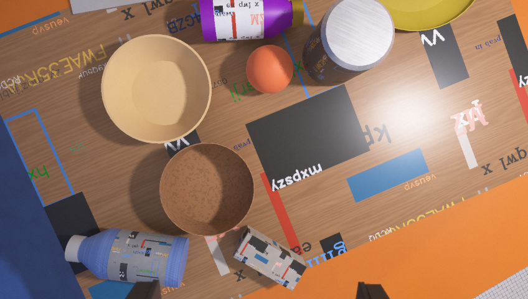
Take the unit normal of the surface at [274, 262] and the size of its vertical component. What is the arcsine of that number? approximately 90°
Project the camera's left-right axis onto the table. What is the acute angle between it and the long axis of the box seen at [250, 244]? approximately 31°
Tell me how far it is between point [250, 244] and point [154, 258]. approximately 11 centimetres
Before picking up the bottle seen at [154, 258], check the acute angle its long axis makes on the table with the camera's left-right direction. approximately 9°
